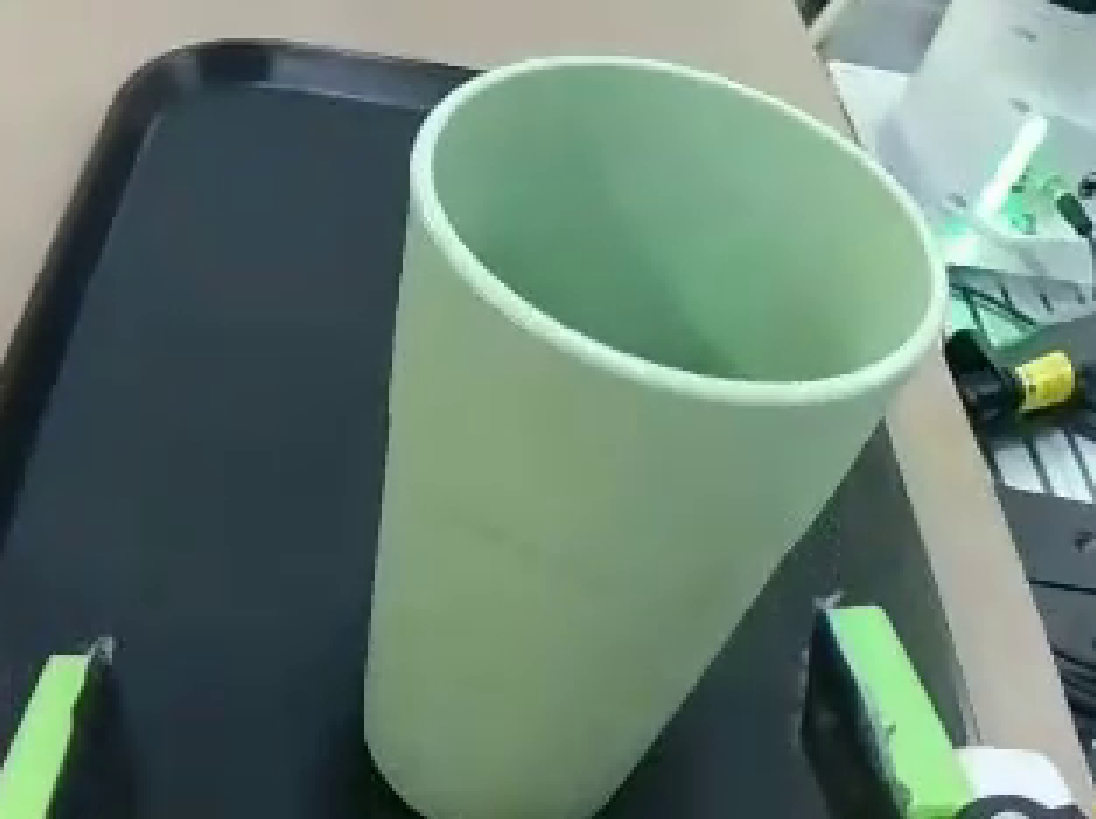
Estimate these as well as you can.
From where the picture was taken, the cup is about 16.4 cm away.
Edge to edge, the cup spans 7.1 cm.
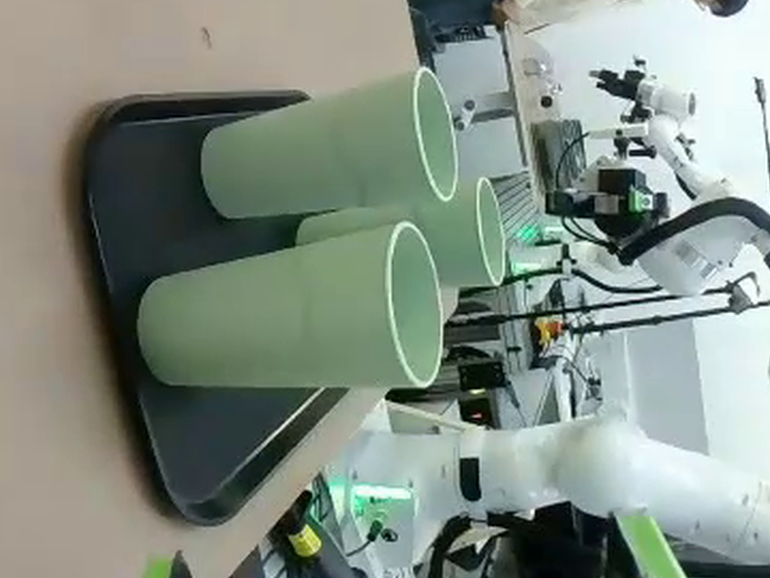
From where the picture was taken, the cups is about 37.4 cm away.
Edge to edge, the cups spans 7.1 cm.
